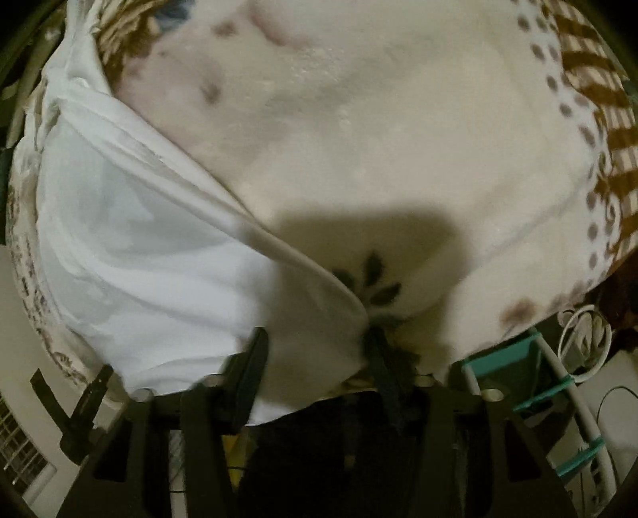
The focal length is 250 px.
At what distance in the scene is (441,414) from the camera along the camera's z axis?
2.17 inches

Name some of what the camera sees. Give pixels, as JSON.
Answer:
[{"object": "white cable", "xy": [582, 339]}, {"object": "garment", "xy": [139, 247]}, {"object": "bedspread", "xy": [398, 139]}]
